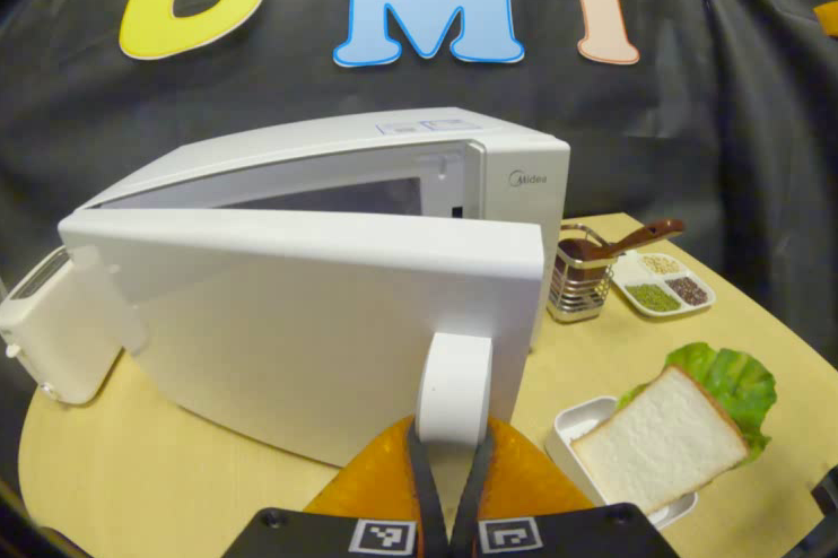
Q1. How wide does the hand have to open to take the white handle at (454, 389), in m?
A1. About 0.025 meters.

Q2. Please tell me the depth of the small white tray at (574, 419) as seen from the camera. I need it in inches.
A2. Close to 11.7 inches.

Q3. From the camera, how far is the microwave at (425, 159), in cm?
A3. The camera is 27.0 centimeters from the microwave at (425, 159).

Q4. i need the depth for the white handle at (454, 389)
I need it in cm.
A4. 11.9 centimeters from the camera.

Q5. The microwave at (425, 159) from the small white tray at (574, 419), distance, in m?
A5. Somewhere around 0.295 meters.

